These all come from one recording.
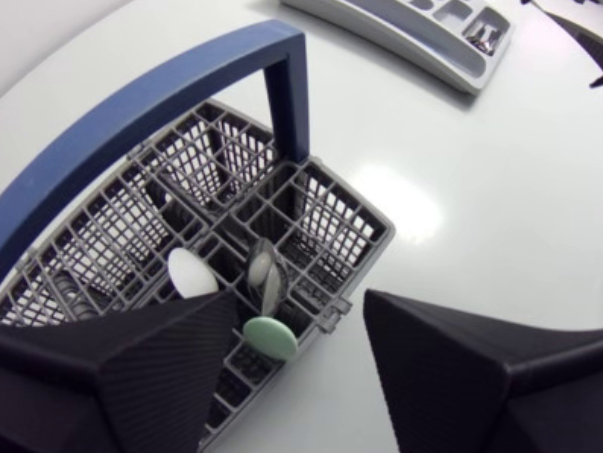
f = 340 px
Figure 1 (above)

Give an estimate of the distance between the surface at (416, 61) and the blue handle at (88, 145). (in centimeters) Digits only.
43.2
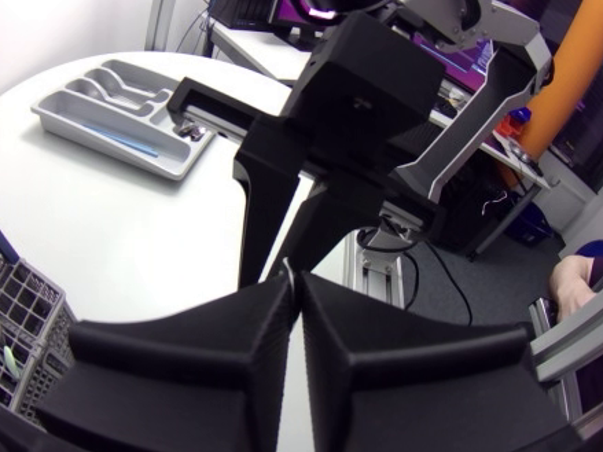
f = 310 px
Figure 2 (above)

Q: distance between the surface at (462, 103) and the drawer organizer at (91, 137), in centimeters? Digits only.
181.3
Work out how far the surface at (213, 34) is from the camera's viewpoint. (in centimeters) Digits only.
121.5
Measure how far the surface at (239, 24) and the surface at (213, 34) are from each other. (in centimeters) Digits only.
15.6
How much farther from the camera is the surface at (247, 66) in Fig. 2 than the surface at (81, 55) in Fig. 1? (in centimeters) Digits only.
68.8
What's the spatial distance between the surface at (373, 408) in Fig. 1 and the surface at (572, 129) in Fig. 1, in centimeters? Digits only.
48.5
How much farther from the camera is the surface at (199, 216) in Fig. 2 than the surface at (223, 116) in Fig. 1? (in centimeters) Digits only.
25.7
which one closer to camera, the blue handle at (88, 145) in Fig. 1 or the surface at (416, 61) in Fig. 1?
blue handle at (88, 145) in Fig. 1
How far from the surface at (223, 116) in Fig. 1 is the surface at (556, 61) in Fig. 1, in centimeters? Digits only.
66.0
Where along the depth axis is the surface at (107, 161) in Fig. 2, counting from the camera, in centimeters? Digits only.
46.0
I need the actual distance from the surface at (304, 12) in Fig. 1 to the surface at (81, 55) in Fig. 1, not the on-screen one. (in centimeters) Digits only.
35.9
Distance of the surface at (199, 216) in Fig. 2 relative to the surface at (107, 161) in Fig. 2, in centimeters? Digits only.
20.4
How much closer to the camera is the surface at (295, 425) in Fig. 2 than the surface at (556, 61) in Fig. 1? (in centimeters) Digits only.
16.5
